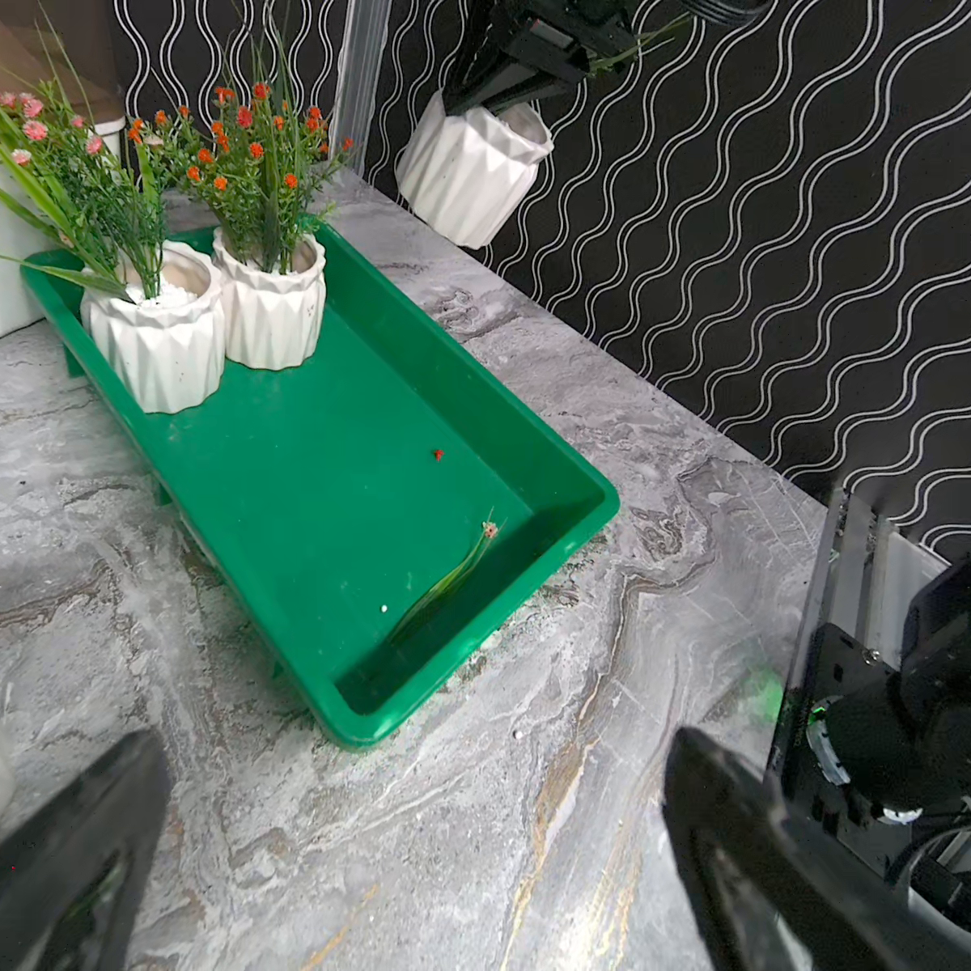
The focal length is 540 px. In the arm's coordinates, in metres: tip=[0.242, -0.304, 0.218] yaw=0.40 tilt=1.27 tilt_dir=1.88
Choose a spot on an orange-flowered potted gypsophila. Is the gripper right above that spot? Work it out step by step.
Orange-flowered potted gypsophila: at (260, 167)
Going straight down, the gripper lands at: (289, 933)
Gap right in the image ≈ -0.095 m
Gap up in the image ≈ 0.351 m
Image right, in the arm's axes = (cos(yaw), sin(yaw)) = (cos(0.40), sin(0.40)) = (0.921, 0.389)
Image up, in the arm's axes = (-sin(yaw), cos(yaw)) = (-0.389, 0.921)
Move = gap right * image right + gap up * image up = -0.095 * (0.921, 0.389) + 0.351 * (-0.389, 0.921) = (-0.224, 0.286) m
Target = tip + move = (0.242, -0.304) + (-0.224, 0.286) = (0.018, -0.018) m
Length of the move = sqrt((-0.224)^2 + 0.286^2) = 0.363 m
Lined up (within 0.02 m)? 0.363 >= 0.02, so no
